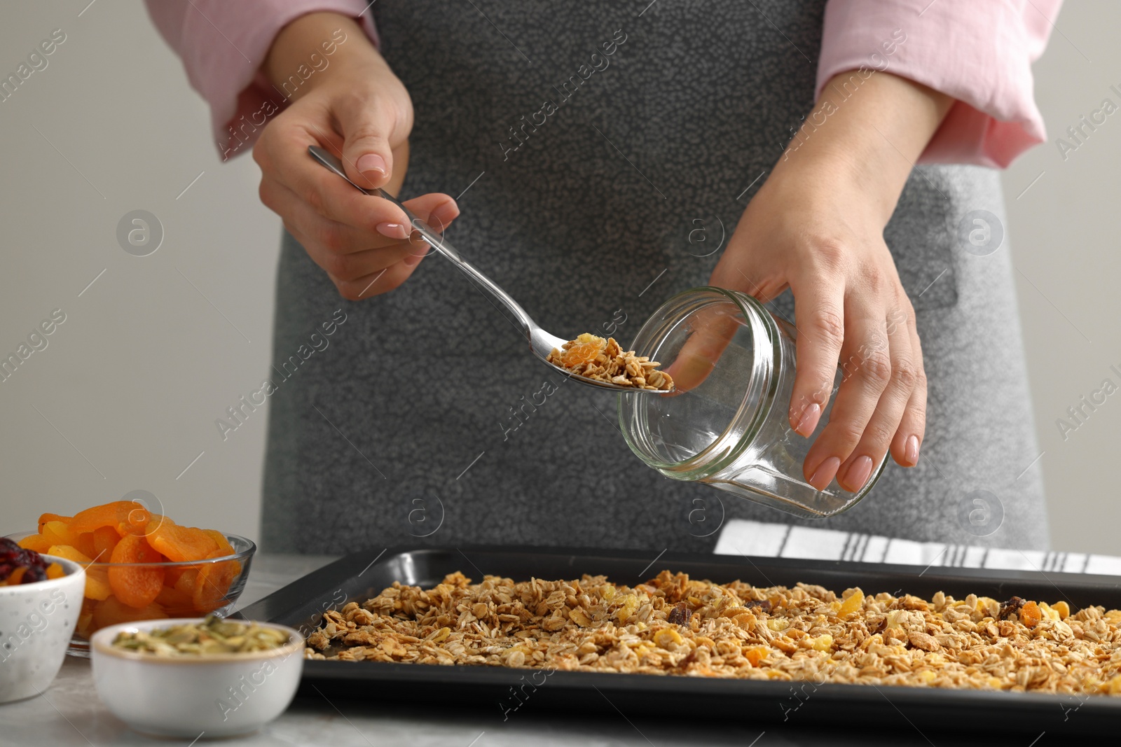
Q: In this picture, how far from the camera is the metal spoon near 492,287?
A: Around 72.0 centimetres.
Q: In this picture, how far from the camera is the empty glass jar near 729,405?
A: Around 67.8 centimetres.
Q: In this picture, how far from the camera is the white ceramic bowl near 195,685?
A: Around 53.2 centimetres.
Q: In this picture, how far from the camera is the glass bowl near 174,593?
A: Around 62.8 centimetres.
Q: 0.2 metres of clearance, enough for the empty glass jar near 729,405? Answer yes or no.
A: Yes.
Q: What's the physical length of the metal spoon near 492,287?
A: Around 21.6 centimetres.
